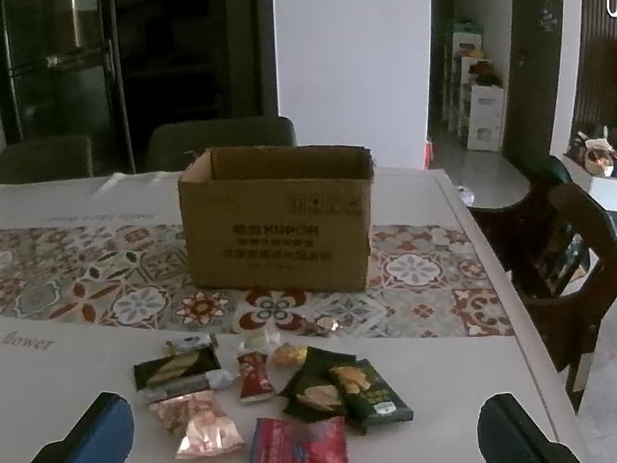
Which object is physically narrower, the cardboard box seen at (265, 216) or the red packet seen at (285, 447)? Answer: The red packet.
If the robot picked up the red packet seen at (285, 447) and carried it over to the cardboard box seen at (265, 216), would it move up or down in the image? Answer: Up.
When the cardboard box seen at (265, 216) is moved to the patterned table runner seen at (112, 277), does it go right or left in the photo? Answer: Left.
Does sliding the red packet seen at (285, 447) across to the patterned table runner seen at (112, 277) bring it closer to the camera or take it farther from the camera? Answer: Farther.
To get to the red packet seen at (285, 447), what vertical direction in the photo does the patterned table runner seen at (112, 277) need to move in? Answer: Down.
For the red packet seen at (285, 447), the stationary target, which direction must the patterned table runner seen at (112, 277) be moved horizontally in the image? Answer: Right.
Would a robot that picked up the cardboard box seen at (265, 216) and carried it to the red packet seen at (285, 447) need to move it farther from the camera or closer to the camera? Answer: Closer.
